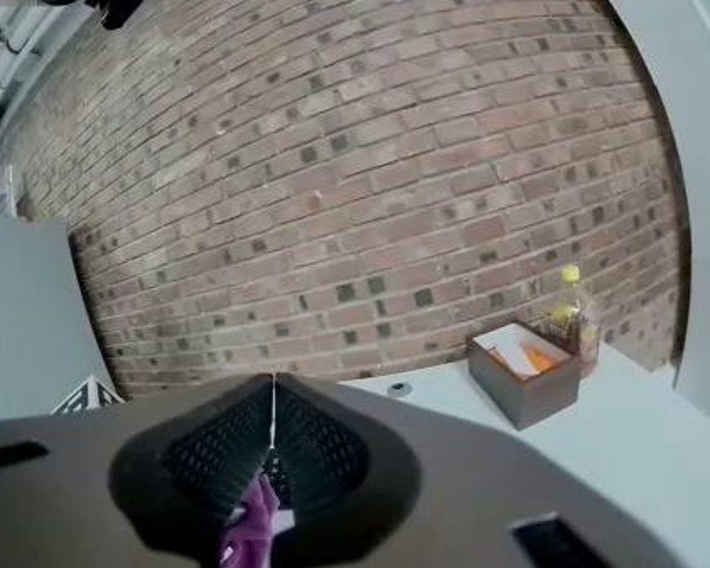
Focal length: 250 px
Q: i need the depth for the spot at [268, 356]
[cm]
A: 69.1cm
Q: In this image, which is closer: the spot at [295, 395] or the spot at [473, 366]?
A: the spot at [295, 395]
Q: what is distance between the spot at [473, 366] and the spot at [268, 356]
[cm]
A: 51.3cm
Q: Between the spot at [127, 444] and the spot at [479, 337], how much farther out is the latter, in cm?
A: 50.9cm
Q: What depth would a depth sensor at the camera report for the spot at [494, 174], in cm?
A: 57.2cm
